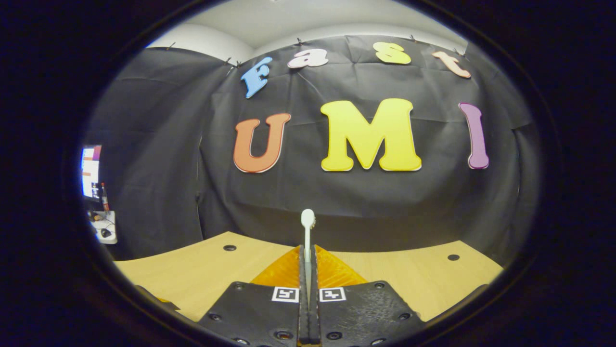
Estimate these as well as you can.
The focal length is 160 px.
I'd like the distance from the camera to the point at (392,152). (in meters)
0.454 meters.
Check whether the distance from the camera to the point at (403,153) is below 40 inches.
Yes.
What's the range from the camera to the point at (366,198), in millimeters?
469 millimeters.
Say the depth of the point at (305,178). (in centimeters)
54.0 centimeters.
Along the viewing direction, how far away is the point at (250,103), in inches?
27.4 inches.
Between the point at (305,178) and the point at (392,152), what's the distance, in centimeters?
32.0 centimeters.
